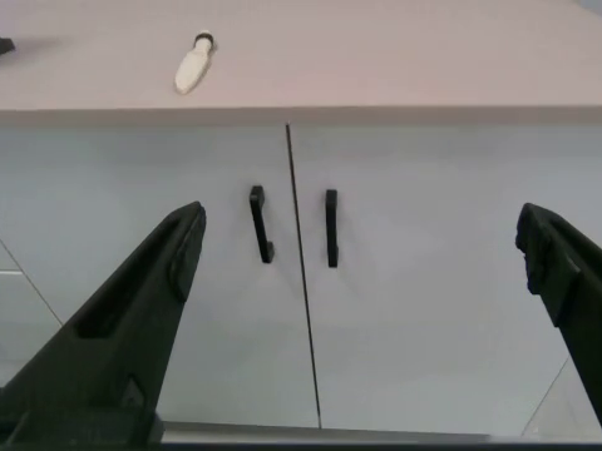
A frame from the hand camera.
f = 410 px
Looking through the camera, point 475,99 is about 37.1 centimeters away.
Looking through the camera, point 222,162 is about 43.4 centimeters away.
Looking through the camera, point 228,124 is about 39.7 centimeters away.
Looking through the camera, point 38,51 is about 56.4 centimeters away.
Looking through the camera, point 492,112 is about 36.2 centimeters away.
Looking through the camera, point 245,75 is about 44.7 centimeters away.
